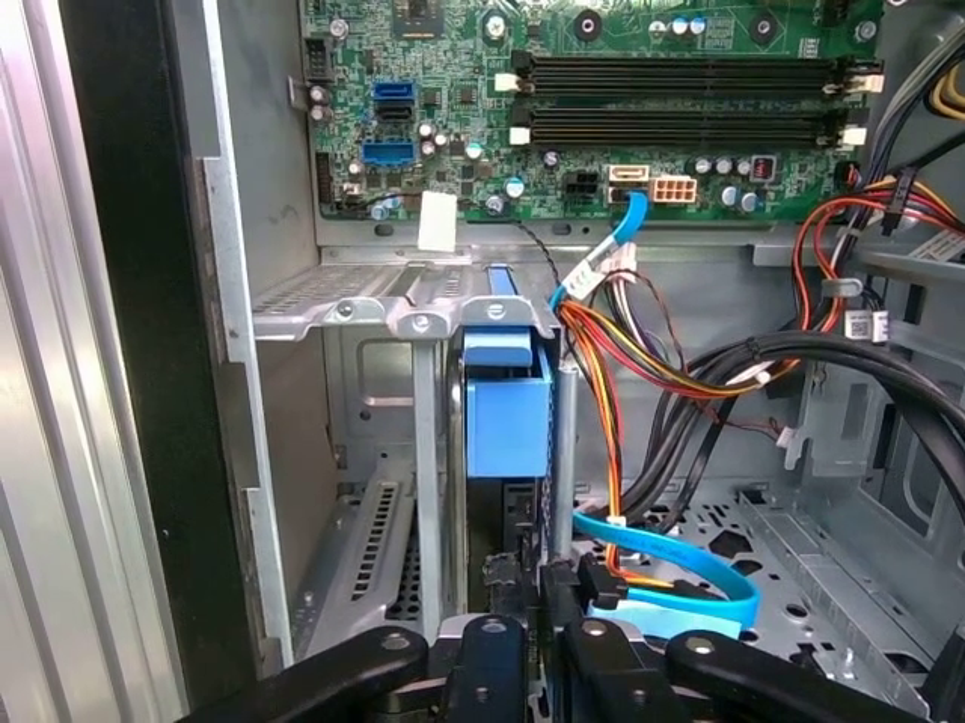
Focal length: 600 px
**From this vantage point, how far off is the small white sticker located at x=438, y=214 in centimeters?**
22.8

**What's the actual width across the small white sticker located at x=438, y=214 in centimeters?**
1.4

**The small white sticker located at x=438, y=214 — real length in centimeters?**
2.2

